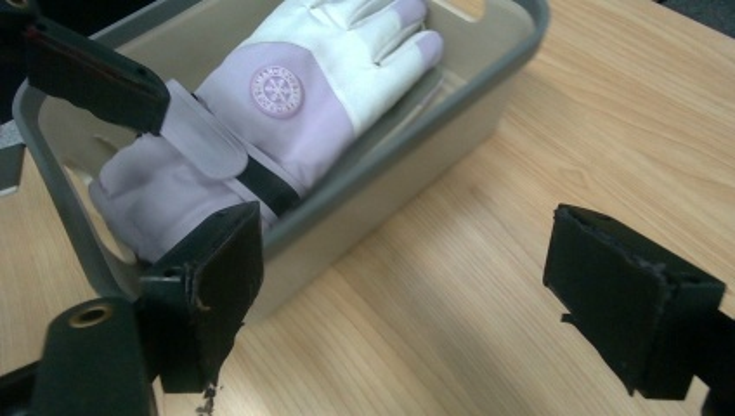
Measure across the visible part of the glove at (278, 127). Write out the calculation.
Actual size ≈ 8.6 cm
Edges: (219, 68), (323, 172)
Size in pixels = √((323 - 219)² + (172 - 68)²) = 147 px
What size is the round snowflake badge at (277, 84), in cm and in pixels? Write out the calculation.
Actual size ≈ 3.0 cm
Edges: (277, 66), (277, 117)
Size in pixels = 117 - 66 = 51 px
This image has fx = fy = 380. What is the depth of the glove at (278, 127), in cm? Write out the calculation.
Depth = focal length · actual size / size in pixels = 380 · 8.6 / 147 = 22.2 cm
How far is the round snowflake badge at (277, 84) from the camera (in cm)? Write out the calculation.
Depth = focal length · actual size / size in pixels = 380 · 3.0 / 51 = 22.4 cm
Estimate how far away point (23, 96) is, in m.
0.213
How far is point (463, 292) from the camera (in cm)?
22.4
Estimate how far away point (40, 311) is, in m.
0.242
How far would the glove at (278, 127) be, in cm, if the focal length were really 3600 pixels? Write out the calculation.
Depth = focal length · actual size / size in pixels = 3600 · 8.6 / 147 = 210.6 cm
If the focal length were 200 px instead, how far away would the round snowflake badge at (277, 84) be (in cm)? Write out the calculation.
Depth = focal length · actual size / size in pixels = 200 · 3.0 / 51 = 11.8 cm
